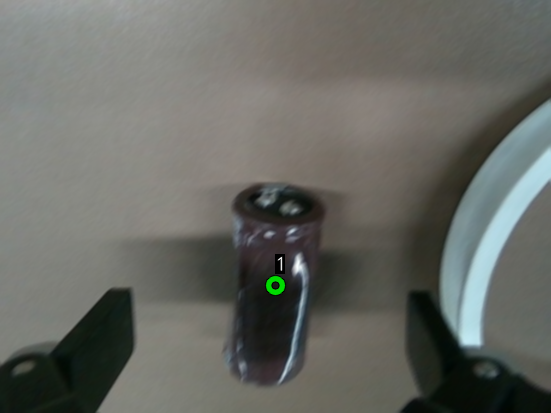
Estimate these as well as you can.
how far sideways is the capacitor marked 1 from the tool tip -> Right by 0.3 centimeters.
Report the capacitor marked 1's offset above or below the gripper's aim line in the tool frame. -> Up by 1.9 centimeters.
